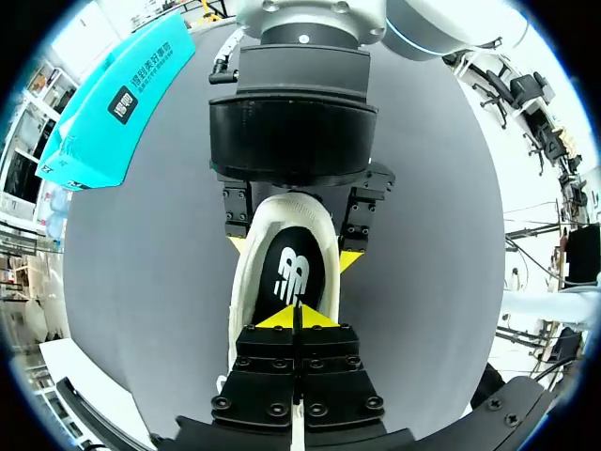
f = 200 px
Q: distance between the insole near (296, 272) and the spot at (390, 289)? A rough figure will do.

117 mm.

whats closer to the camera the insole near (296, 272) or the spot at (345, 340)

The spot at (345, 340).

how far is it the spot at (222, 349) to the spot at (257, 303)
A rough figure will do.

100 mm.

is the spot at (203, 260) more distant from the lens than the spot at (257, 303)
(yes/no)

Yes.

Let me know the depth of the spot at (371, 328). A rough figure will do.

200 mm.

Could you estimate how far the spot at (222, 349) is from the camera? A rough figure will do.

199 mm.

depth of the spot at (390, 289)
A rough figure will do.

207 mm.

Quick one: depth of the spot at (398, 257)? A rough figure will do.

213 mm.

